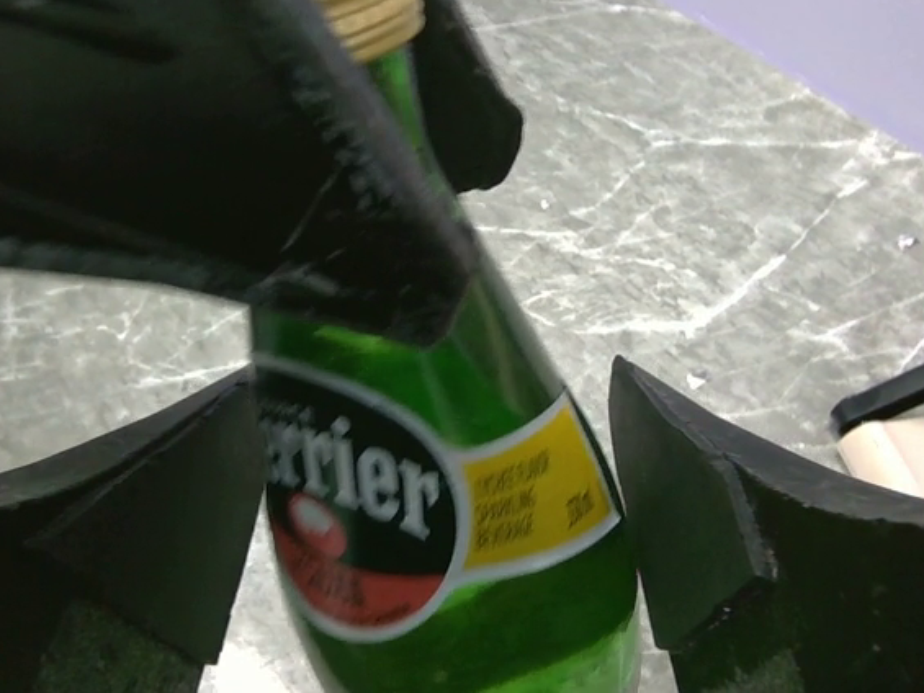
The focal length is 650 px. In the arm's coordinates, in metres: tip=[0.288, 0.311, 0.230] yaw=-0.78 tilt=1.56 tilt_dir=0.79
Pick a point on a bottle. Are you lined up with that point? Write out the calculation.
Bottle: pixel (453, 546)
Going straight down, the gripper lands at: (488, 613)
Error right in the picture ≈ 0.007 m, after correcting for the viewing angle (in raw pixels, the point is left of the landing spot)
Error up in the picture ≈ -0.052 m, after correcting for the viewing angle (in raw pixels, the point is above the landing spot)
Picture right, in the arm's axes = (cos(yaw), sin(yaw)) = (cos(-0.78), sin(-0.78)) = (0.711, -0.703)
Picture up, in the arm's axes = (-sin(yaw), cos(yaw)) = (0.703, 0.711)
Move = error right * picture right + error up * picture up = 0.007 * (0.711, -0.703) + (-0.052) * (0.703, 0.711) = (-0.032, -0.042) m
Target = tip + move = (0.288, 0.311) + (-0.032, -0.042) = (0.256, 0.269) m
Length of the move = sqrt((-0.032)^2 + (-0.042)^2) = 0.053 m
Lined up (within 0.02 m)? 0.053 >= 0.02, so no
